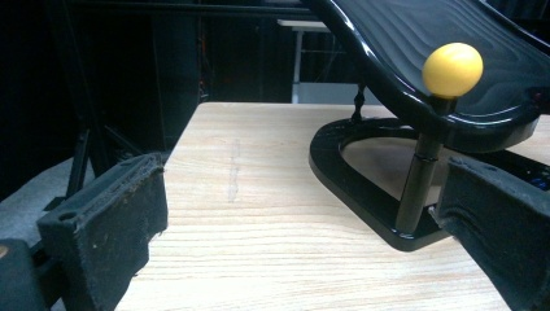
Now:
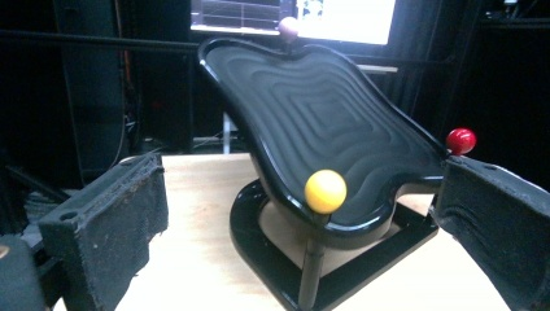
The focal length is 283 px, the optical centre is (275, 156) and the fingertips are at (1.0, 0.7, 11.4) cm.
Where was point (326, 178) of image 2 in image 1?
[458, 49]
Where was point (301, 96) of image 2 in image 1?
[403, 8]
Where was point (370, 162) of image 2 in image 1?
[495, 76]
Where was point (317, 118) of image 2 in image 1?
[423, 30]
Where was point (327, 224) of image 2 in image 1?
[449, 115]
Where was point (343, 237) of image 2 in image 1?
[468, 132]
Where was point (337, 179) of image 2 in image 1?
[472, 51]
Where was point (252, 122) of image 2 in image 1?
[351, 27]
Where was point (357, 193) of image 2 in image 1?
[482, 99]
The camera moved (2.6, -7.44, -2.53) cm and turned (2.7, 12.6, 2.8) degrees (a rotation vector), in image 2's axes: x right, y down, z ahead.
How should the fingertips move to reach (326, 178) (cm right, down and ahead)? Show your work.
Same point in image 1: (458, 49)
Lens distortion: small
Corrected for the turn = (458, 49) rotated by (-2.7, -12.6, -2.8) degrees = (373, 68)
Shift in y = 68 − 178 = -110 px
Pixels from centre = 68 − 156 = -88 px
Depth = (focal length × move down − pixels from centre × move ahead) / shift = (283 × (-7.44) − (-88) × (-2.53)) / (-110) = (-2105.52 − 222.64) / (-110) = -2328.16 / (-110) = 21.2 cm
Right of the camera = (x − centre x) × depth / focal length = (326 − 275) × 21.2 / 283 = 3.8 cm
Down from the camera = (y − centre y) × depth / focal length = (178 − 156) × 21.2 / 283 = 1.6 cm
From the fingertips = (right, down, depth) − fingertips = (3.8, 1.6, 21.2) − (1.0, 0.7, 11.4) = (2.8, 0.9, 9.8) cm
Between the fingers? no
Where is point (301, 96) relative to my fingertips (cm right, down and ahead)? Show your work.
Same point in image 1: (403, 8)
Lens distortion: small
Corrected for the turn = (403, 8) rotated by (-2.7, -12.6, -2.8) degrees = (326, 30)
Shift in y = 30 − 96 = -66 px
Pixels from centre = 30 − 156 = -126 px
Depth = (focal length × move down − pixels from centre × move ahead) / shift = (283 × (-7.44) − (-126) × (-2.53)) / (-66) = (-2105.52 − 318.78) / (-66) = -2424.3 / (-66) = 36.7 cm
Right of the camera = (x − centre x) × depth / focal length = (301 − 275) × 36.7 / 283 = 3.4 cm
Down from the camera = (y − centre y) × depth / focal length = (96 − 156) × 36.7 / 283 = -7.8 cm
From the fingertips = (right, down, depth) − fingertips = (3.4, -7.8, 36.7) − (1.0, 0.7, 11.4) = (2.4, -8.5, 25.3) cm
Between the fingers? no
